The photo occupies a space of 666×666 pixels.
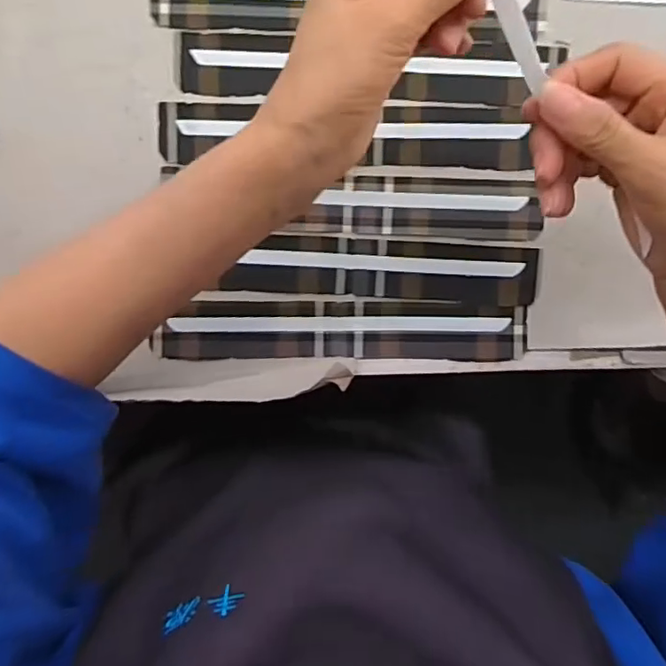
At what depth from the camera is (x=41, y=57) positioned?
1.248 feet

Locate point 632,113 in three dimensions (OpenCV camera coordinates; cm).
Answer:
(14.0, -10.2, 26.9)

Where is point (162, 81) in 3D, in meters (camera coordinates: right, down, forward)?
(-0.114, -0.168, 0.385)

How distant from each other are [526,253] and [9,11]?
0.378 meters

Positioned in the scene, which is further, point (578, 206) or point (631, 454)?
point (631, 454)

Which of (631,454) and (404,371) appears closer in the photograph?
(404,371)

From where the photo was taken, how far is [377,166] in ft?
1.289

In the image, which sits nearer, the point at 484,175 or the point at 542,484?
the point at 484,175

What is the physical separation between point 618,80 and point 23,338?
0.959 feet

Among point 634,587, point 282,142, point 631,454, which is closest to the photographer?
point 282,142

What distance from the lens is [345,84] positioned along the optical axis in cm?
23.3

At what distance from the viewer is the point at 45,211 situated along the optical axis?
0.399 m

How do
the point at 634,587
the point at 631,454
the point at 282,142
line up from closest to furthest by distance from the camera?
the point at 282,142 → the point at 634,587 → the point at 631,454

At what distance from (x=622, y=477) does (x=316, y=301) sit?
761 mm

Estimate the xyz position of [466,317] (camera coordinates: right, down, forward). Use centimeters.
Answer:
(9.4, -1.1, 40.5)

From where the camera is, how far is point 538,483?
3.245 feet

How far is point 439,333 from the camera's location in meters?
0.406

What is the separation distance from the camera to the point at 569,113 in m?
0.259

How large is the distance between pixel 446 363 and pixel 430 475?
0.262 ft

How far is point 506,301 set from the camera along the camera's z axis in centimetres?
40.4

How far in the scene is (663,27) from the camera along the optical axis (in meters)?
0.377

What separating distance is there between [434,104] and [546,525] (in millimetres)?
809

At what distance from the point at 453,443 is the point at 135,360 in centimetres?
30.0
